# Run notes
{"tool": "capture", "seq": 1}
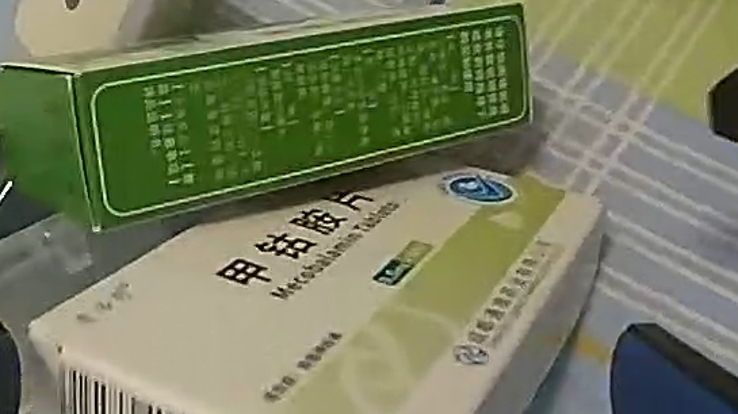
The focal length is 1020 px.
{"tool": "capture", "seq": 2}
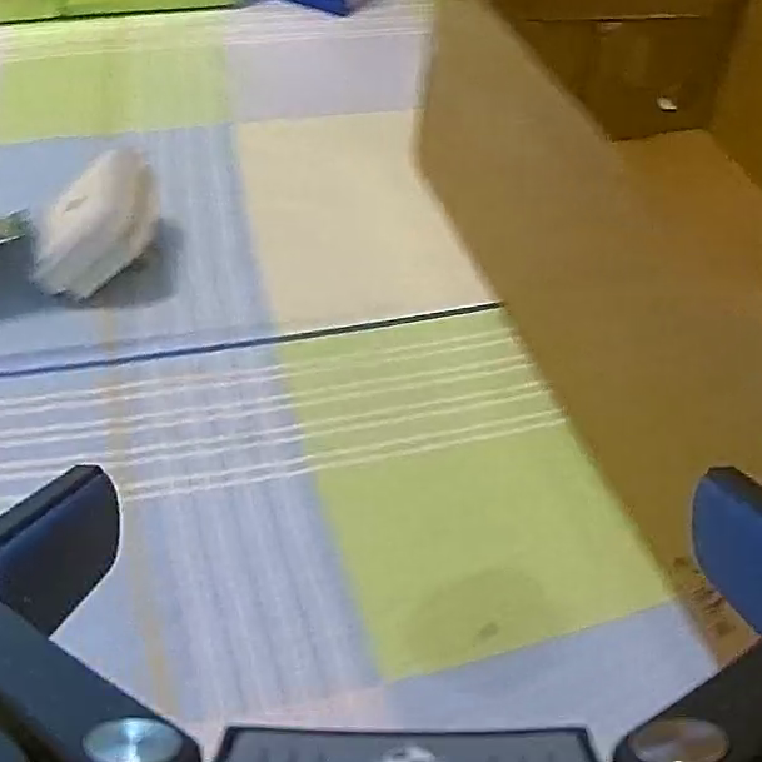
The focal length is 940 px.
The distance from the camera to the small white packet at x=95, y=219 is 394 millimetres.
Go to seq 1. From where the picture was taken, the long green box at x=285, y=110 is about 205 millimetres away.
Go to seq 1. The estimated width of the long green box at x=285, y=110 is 33 millimetres.
